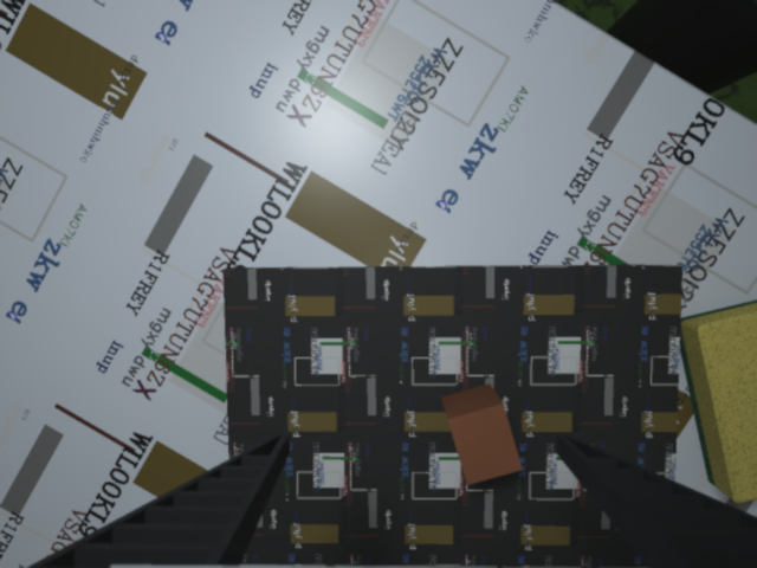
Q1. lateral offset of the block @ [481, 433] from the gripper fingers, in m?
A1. From here, 0.036 m right.

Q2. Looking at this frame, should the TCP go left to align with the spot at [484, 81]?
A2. no

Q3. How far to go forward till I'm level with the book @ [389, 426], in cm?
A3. About 13.6 cm along the axis.

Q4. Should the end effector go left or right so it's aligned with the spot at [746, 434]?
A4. I'd say right.

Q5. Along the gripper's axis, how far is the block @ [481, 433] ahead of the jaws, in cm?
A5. The block @ [481, 433] is 9.7 cm ahead.

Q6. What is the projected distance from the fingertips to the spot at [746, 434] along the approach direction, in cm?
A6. 11.8 cm.

